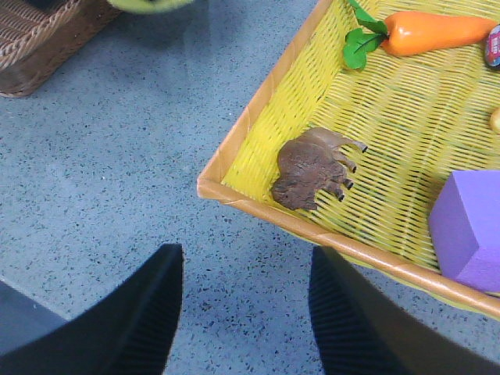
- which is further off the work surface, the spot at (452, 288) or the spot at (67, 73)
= spot at (452, 288)
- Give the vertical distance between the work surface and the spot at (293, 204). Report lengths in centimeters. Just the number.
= 3.0
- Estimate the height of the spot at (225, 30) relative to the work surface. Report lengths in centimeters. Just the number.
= 0.0
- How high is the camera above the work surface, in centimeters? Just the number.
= 27.8
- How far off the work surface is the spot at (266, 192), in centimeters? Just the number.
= 2.7
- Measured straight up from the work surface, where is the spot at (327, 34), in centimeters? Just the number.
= 5.5
